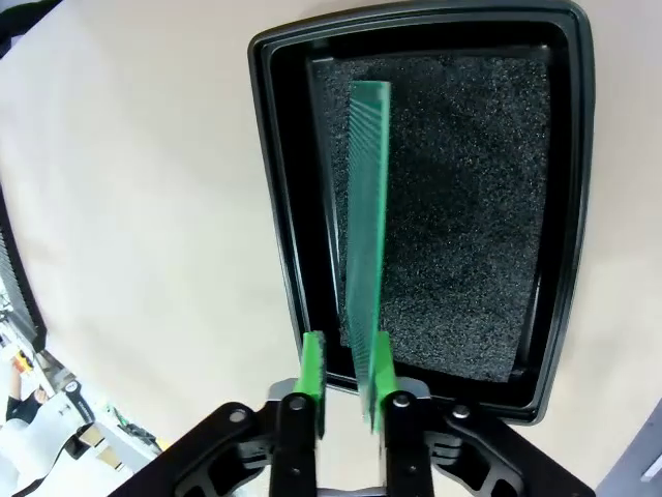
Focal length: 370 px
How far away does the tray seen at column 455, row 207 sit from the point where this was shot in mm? Around 158 mm.
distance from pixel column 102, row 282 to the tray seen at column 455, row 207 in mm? Straight line: 373 mm.
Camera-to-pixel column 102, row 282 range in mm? Around 359 mm.
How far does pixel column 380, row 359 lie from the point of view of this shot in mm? Maybe 123 mm.
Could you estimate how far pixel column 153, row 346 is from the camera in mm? It's 357 mm away.
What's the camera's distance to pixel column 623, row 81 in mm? Roughly 107 mm from the viewpoint.
